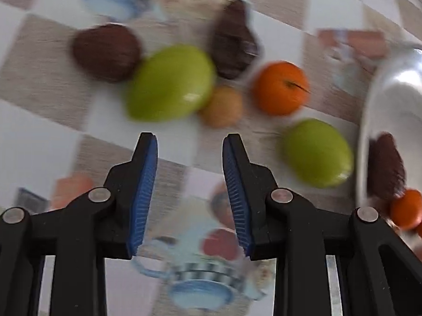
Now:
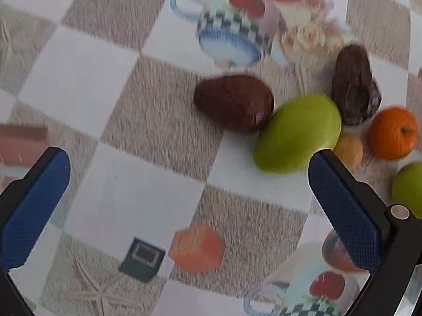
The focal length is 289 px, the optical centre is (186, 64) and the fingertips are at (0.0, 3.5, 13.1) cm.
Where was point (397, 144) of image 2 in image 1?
[282, 98]
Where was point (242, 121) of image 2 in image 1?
[111, 70]
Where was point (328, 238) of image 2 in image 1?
[214, 193]
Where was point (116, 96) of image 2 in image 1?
[5, 52]
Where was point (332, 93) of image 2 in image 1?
[212, 46]
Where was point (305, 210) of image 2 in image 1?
[185, 164]
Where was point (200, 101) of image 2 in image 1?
[77, 54]
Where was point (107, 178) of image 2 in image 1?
out of view
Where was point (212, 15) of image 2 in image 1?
out of view
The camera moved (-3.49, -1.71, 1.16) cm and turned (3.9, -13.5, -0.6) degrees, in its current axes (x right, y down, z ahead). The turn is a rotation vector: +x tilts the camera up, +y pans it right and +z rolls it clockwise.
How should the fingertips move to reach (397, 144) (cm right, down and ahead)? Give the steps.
Match in image 1: (282, 98)
Lens distortion: too large to triangulate
Depth ≈ 14.1 cm
Right of the camera ≈ 13.3 cm
Down from the camera ≈ 5.0 cm
Offset = (right, down, depth) − fingertips = (13.3, 5.0, 14.1) − (0.0, 3.5, 13.1) = (13.3, 1.5, 1.0) cm
Between the fingers? no
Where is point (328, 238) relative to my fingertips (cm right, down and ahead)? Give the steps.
Match in image 1: (214, 193)
Lens distortion: too large to triangulate
Depth ≈ 14.2 cm
Right of the camera ≈ 9.0 cm
Down from the camera ≈ 11.0 cm
Offset = (right, down, depth) − fingertips = (9.0, 11.0, 14.2) − (0.0, 3.5, 13.1) = (9.0, 7.5, 1.1) cm
Between the fingers? no
